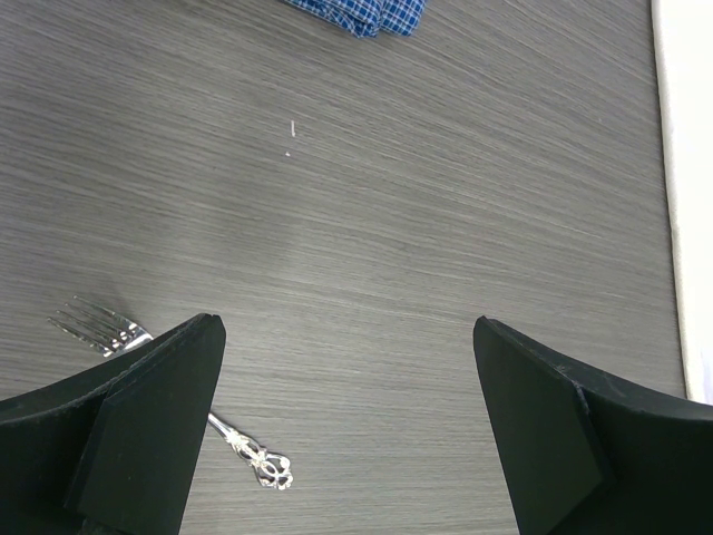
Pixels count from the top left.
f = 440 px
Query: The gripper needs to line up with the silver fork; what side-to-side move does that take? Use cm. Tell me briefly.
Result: Measured left/right from the fingertips, the silver fork sits 15.0cm left.
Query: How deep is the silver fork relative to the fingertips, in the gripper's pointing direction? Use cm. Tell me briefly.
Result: The gripper's remaining advance to be level with the silver fork is 6.2cm.
